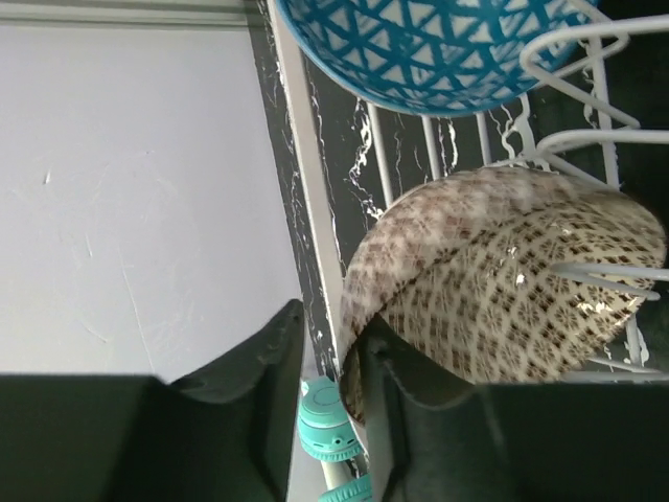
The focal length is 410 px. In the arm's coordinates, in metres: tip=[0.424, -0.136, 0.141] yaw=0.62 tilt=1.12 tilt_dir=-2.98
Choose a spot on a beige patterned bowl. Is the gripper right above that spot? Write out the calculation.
Beige patterned bowl: at (496, 314)
Going straight down, the gripper lands at: (483, 263)
Error right in the image ~ 0.007 m
Error up in the image ~ -0.025 m
Image right, in the arm's axes = (cos(yaw), sin(yaw)) = (cos(0.62), sin(0.62)) = (0.814, 0.581)
Image up, in the arm's axes = (-sin(yaw), cos(yaw)) = (-0.581, 0.814)
Move = error right * image right + error up * image up = 0.007 * (0.814, 0.581) + (-0.025) * (-0.581, 0.814) = (0.020, -0.016) m
New position = tip + move = (0.424, -0.136) + (0.020, -0.016) = (0.444, -0.152) m
Distance to move = sqrt(0.020**2 + (-0.016)**2) = 0.026 m
Lined up (within 0.02 m)? 0.026 >= 0.02, so no
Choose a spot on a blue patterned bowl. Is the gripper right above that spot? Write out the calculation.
Blue patterned bowl: at (440, 58)
Going straight down, the gripper lands at: (483, 263)
Error right in the image ~ -0.016 m
Error up in the image ~ 0.083 m
Image right, in the arm's axes = (cos(yaw), sin(yaw)) = (cos(0.62), sin(0.62)) = (0.814, 0.581)
Image up, in the arm's axes = (-sin(yaw), cos(yaw)) = (-0.581, 0.814)
Move = error right * image right + error up * image up = -0.016 * (0.814, 0.581) + 0.083 * (-0.581, 0.814) = (-0.061, 0.058) m
New position = tip + move = (0.424, -0.136) + (-0.061, 0.058) = (0.363, -0.078) m
Distance to move = sqrt((-0.061)**2 + 0.058**2) = 0.084 m
Lined up (within 0.02 m)? 0.084 >= 0.02, so no
